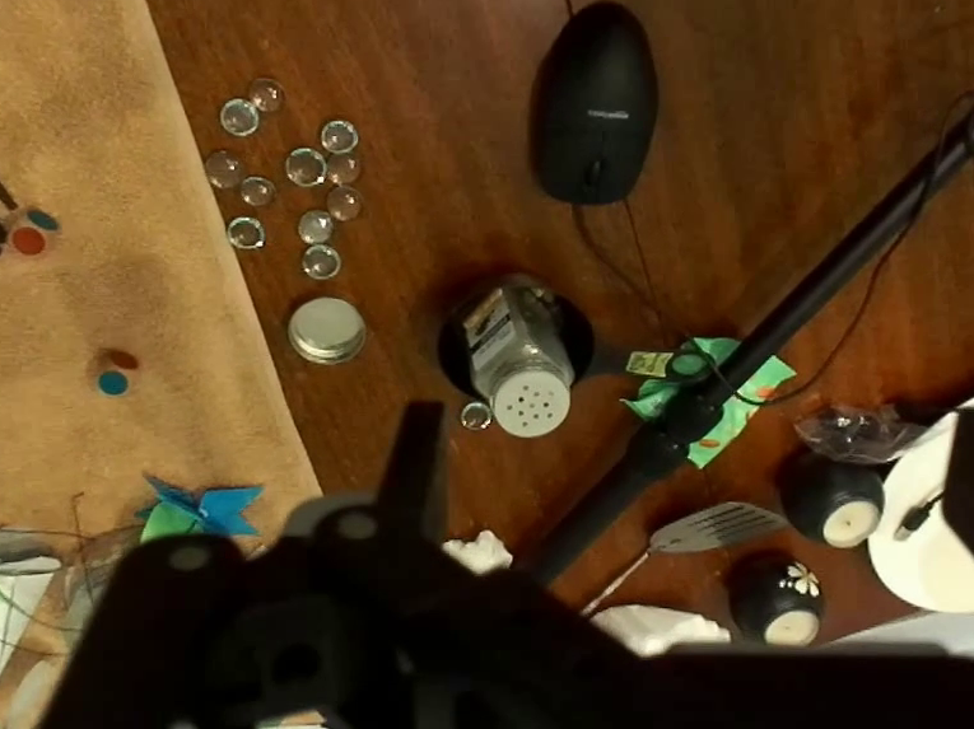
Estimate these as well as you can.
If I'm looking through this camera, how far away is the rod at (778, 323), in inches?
22.0 in.
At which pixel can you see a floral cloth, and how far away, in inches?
Can't see any floral cloth.
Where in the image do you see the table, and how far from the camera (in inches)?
(423, 41), 19.1 in
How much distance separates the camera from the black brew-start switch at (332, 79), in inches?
Black brew-start switch not found.
